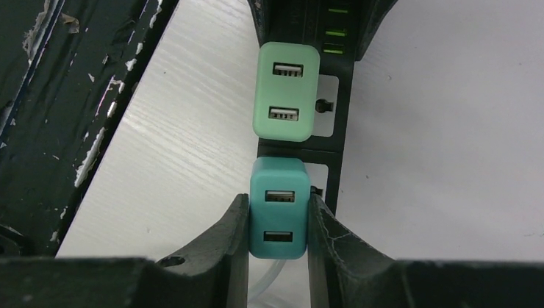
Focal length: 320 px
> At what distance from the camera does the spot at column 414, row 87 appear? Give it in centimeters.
That's 21.8 centimeters.
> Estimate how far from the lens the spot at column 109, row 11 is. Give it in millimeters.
The spot at column 109, row 11 sits about 220 millimeters away.
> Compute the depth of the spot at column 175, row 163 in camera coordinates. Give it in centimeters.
That's 22.7 centimeters.
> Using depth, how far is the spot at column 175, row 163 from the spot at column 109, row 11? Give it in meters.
Looks like 0.111 meters.
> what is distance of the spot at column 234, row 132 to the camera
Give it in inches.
I'd estimate 8.8 inches.
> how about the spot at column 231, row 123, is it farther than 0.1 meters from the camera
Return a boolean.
True
